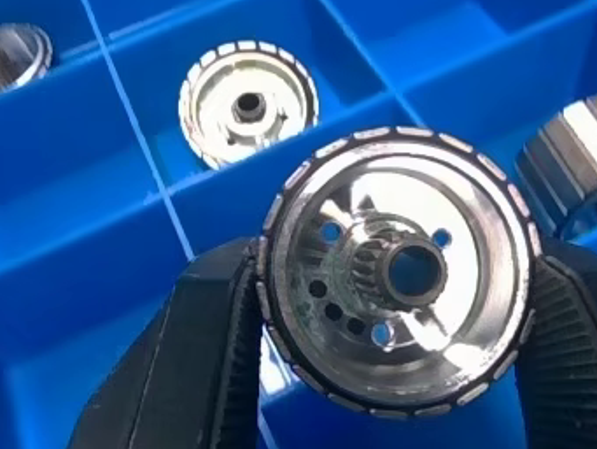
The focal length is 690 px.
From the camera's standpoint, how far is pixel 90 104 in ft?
0.536

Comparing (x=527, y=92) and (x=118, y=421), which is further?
(x=527, y=92)

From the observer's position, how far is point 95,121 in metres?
0.168

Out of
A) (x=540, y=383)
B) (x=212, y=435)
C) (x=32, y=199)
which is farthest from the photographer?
(x=32, y=199)

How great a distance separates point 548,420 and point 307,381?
0.030 m

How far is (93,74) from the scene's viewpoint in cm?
15.8

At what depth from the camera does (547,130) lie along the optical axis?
0.461 ft

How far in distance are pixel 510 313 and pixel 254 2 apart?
10.6 centimetres

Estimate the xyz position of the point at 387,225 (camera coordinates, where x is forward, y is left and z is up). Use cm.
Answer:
(9.3, -1.2, 0.0)

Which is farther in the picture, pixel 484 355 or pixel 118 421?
pixel 484 355

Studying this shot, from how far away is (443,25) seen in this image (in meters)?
0.192

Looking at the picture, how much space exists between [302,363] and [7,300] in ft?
0.230

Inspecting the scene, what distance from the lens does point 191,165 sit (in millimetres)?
176

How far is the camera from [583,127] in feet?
0.447

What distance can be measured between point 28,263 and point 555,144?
10.4 cm

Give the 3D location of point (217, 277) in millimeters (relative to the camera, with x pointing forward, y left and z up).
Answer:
(86, 10, -6)

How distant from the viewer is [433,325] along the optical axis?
9.0 centimetres

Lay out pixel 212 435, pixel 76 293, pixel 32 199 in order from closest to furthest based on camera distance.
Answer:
pixel 212 435 < pixel 76 293 < pixel 32 199

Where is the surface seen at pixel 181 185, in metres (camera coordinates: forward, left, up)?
(0.133, 0.022, 0.008)

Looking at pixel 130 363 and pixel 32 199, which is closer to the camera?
pixel 130 363

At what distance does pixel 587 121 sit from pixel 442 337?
7.0 centimetres

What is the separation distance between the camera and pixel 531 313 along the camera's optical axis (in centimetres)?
8.8
